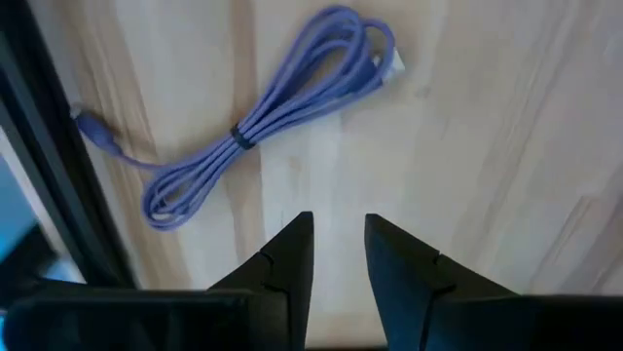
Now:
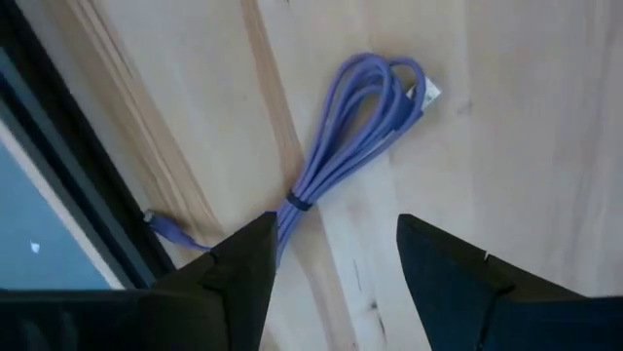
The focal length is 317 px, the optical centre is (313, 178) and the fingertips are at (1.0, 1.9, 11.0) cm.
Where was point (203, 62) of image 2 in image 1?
out of view
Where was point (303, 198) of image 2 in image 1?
[246, 135]
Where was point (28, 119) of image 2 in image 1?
out of view
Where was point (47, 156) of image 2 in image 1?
out of view
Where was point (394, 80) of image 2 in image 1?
[364, 41]
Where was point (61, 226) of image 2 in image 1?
out of view
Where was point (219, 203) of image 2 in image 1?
[158, 119]
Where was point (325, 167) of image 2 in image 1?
[276, 110]
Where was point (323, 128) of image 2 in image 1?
[283, 70]
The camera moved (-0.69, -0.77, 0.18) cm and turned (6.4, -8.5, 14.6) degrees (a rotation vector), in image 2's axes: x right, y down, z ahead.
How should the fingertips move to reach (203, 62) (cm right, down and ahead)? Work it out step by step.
In image 1: out of view, so can't triangulate
Depth by eye ~ 14.2 cm
Right of the camera = (x - centre x) * depth / focal length = (203 - 313) * 14.2 / 317 = -4.9 cm
Down from the camera = (y - centre y) * depth / focal length = (62 - 178) * 14.2 / 317 = -5.2 cm
From the fingertips = (right, down, depth) - fingertips = (-4.9, -5.2, 14.2) - (1.0, 1.9, 11.0) = (-5.9, -7.1, 3.2) cm
Between the fingers? no
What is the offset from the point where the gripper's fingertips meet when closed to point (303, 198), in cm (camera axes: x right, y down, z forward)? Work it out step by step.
In image 1: (246, 135)
Lens distortion: small
Without the rotation = (246, 135) rotated by (-6.4, 8.5, -14.6) degrees = (290, 183)
Parallax in y = 183 - 198 = -15 px
Pixels from centre = 183 - 178 = 5 px
Depth = (focal length * move down - pixels from centre * move ahead) / parallax = (317 * (-0.77) - 5 * 0.18) / (-15) = (-244.09 - 0.9) / (-15) = -244.99 / (-15) = 16.3 cm
Right of the camera = (x - centre x) * depth / focal length = (303 - 313) * 16.3 / 317 = -0.5 cm
Down from the camera = (y - centre y) * depth / focal length = (198 - 178) * 16.3 / 317 = 1.0 cm
From the fingertips = (right, down, depth) - fingertips = (-0.5, 1.0, 16.3) - (1.0, 1.9, 11.0) = (-1.5, -0.9, 5.3) cm
Between the fingers? no
